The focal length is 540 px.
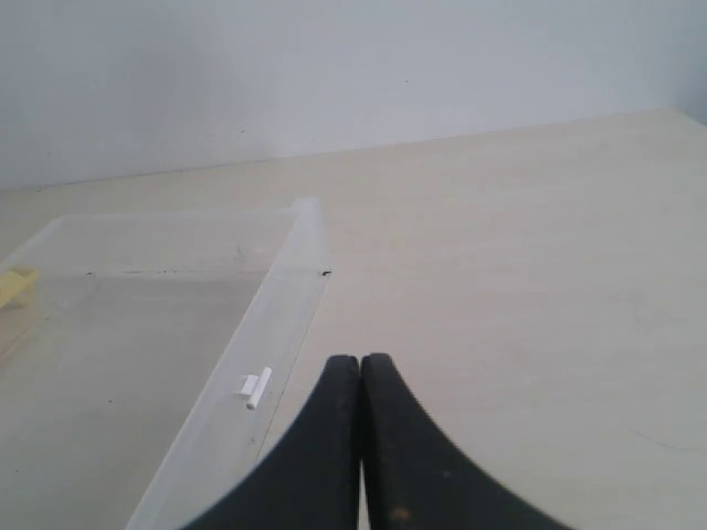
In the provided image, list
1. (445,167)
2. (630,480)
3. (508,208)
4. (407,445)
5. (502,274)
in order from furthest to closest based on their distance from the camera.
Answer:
(445,167), (508,208), (502,274), (630,480), (407,445)

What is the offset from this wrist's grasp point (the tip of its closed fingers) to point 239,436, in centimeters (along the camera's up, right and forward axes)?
(-7.7, -6.6, 19.4)

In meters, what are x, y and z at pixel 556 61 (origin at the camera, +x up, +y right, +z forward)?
(0.214, 0.240, 0.645)

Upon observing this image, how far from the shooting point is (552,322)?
39.1cm

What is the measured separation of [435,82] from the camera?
655 mm

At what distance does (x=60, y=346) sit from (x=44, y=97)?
1.171 ft

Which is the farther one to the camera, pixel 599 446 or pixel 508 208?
pixel 508 208

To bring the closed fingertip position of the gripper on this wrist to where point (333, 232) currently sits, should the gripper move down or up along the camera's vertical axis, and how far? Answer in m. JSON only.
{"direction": "up", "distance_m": 0.045}

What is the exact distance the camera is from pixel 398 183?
0.605 metres

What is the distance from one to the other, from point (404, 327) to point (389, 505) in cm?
34.1

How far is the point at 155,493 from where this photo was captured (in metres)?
0.237

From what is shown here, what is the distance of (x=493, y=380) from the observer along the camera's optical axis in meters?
0.353

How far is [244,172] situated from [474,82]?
30.1 centimetres

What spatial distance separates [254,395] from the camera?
31.8 cm

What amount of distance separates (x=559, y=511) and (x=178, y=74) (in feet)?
1.897

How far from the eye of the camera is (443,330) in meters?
0.397

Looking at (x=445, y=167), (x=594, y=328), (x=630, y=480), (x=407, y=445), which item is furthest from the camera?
(x=445, y=167)

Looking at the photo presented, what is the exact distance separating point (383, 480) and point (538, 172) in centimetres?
56.1

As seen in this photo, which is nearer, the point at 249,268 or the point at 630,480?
the point at 630,480

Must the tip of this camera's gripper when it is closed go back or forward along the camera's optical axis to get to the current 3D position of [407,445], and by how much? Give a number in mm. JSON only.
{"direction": "back", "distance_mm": 40}

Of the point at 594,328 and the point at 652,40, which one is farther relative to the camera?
the point at 652,40

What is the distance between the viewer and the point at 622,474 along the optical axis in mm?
291

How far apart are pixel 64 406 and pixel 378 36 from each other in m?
0.482

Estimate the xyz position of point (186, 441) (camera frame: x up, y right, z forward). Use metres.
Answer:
(-0.094, -0.079, 0.261)

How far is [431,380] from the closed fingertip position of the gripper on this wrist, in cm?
25.0

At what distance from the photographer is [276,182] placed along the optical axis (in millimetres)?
645

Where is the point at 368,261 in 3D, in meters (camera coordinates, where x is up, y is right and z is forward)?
(-0.016, 0.015, 0.483)
